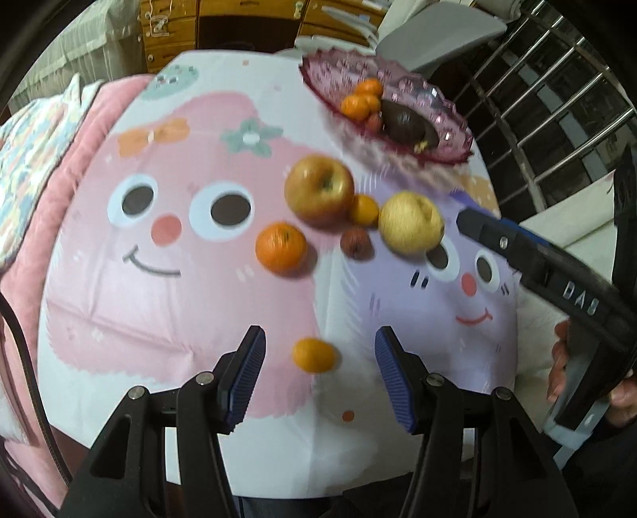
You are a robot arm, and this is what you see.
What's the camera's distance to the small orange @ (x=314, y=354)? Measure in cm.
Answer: 18.8 centimeters.
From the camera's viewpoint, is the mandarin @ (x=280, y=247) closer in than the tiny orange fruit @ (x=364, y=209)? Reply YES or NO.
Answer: YES.
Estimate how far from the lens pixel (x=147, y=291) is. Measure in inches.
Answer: 7.3 inches.
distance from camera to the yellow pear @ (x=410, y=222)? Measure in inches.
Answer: 8.3 inches.
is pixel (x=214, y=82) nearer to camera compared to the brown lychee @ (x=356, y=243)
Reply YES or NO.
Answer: NO.
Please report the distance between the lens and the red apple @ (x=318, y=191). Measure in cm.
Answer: 20.2 centimeters.
